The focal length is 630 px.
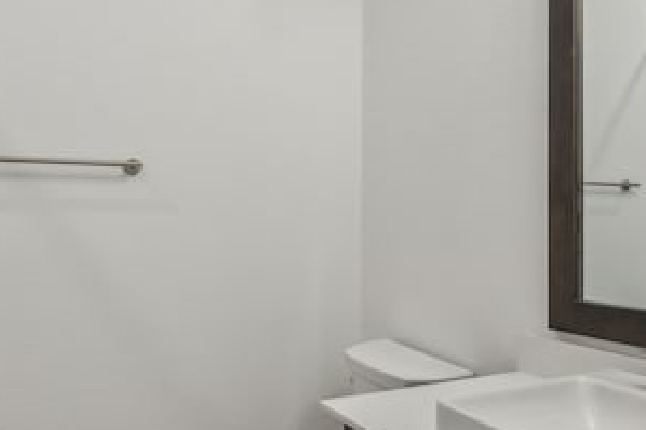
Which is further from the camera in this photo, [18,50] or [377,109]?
[377,109]

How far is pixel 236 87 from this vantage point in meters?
2.02

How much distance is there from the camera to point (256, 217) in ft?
6.72

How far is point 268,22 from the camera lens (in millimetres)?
2069

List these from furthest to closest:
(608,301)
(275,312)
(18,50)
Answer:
(275,312), (18,50), (608,301)

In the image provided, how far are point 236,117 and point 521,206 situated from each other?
954mm

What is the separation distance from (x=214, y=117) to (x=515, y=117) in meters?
0.93

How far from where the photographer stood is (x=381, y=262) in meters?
2.08

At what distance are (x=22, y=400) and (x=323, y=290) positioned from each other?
0.94 meters

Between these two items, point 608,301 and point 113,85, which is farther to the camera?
point 113,85

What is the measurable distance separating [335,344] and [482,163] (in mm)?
874

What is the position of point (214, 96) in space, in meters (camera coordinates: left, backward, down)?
(0.33, -1.99, -0.37)

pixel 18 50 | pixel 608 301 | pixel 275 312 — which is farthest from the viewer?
pixel 275 312

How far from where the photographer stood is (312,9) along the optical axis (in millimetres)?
2140

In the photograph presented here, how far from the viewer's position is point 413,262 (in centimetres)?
191

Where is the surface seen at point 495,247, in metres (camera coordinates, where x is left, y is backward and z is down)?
(-0.44, -1.59, 0.08)

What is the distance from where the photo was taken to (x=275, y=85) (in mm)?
2081

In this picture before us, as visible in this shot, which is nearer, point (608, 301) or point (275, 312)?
point (608, 301)

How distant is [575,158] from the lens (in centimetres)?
133

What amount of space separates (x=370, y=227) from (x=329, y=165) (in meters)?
0.26

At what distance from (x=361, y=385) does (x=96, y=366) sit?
2.50ft

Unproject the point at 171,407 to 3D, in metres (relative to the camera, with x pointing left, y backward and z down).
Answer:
(0.45, -1.93, 0.58)

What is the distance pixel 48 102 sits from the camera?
1.78 m
